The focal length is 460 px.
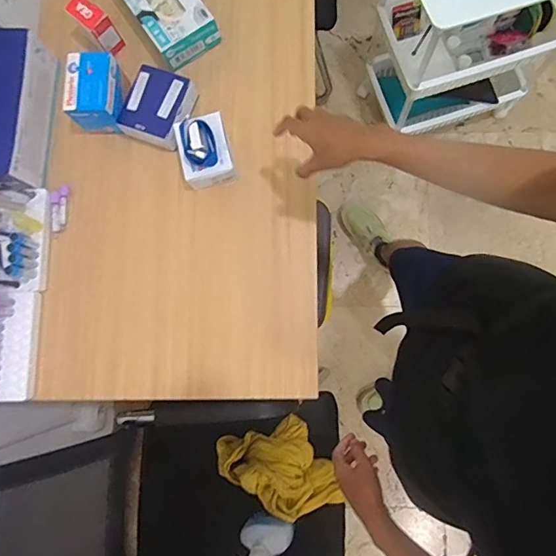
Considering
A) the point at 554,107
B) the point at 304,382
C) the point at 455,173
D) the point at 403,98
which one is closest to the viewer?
the point at 455,173

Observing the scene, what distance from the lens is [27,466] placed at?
806mm

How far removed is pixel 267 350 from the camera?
771 mm

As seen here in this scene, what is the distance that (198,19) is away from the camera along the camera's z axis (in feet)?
2.534

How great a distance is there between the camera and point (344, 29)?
4.994 feet

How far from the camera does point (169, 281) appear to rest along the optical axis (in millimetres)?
812

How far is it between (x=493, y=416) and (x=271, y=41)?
72.0 cm

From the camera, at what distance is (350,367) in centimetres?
146.5

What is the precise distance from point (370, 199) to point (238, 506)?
0.947m

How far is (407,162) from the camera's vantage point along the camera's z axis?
497 mm

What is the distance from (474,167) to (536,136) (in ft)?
4.104

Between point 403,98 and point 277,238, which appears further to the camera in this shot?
point 403,98

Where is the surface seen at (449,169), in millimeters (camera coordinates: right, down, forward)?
(182, -115, 472)

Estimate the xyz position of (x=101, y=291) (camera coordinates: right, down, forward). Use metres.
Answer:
(-0.296, 0.020, 0.811)

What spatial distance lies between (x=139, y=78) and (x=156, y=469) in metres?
0.839

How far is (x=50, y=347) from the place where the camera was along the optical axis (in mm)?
792

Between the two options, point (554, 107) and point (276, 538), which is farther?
point (554, 107)

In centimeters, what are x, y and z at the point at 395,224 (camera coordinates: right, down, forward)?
(39.1, -17.7, 150.1)

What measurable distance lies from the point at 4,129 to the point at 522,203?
85.2cm

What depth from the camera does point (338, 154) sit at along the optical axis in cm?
53.9

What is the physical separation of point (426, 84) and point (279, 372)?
0.778 meters

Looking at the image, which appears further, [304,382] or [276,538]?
[276,538]

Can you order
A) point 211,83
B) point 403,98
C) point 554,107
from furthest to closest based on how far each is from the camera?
point 554,107 > point 403,98 > point 211,83
